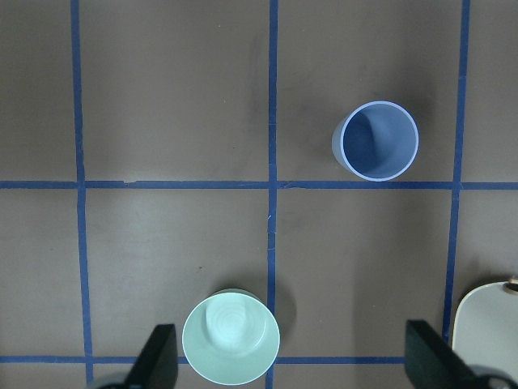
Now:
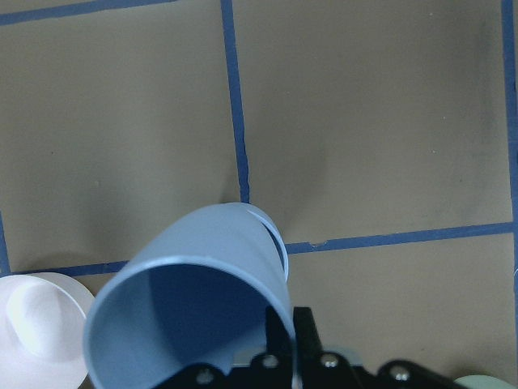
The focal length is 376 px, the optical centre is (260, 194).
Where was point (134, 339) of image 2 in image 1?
out of view
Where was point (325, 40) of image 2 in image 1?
[144, 35]
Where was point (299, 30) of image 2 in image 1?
[125, 25]
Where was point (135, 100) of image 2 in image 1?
[3, 62]
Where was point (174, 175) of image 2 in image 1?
[27, 120]
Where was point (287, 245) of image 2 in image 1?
[107, 181]
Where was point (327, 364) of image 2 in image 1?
on the gripper
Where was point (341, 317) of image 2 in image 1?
[143, 238]
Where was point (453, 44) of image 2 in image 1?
[234, 49]
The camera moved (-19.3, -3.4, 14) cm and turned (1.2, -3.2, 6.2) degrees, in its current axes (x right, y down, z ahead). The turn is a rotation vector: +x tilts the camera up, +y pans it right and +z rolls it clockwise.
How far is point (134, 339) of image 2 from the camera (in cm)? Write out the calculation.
Same point in image 1: out of view, so can't triangulate
Depth ≈ 16.7 cm
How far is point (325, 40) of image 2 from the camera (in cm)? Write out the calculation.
Same point in image 1: (144, 35)
Lens distortion: small
With the camera's turn undone = (144, 35) rotated by (-1.2, 3.2, -6.2) degrees = (152, 59)
Disparity in x = 152 − 325 = -173 px
Pixels from centre = 152 − 260 = -108 px
Depth = (focal length × move right − pixels from centre × move ahead) ÷ disparity = (376 × (-19.3) − (-108) × 14) ÷ (-173) = (-7256.8 − (-1512)) ÷ (-173) = -5744.8 ÷ (-173) = 33.2 cm
